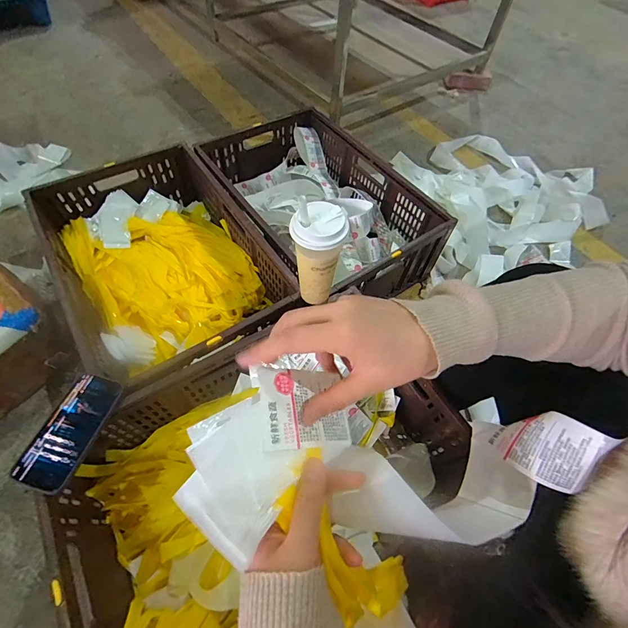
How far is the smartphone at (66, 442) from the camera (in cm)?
50.3
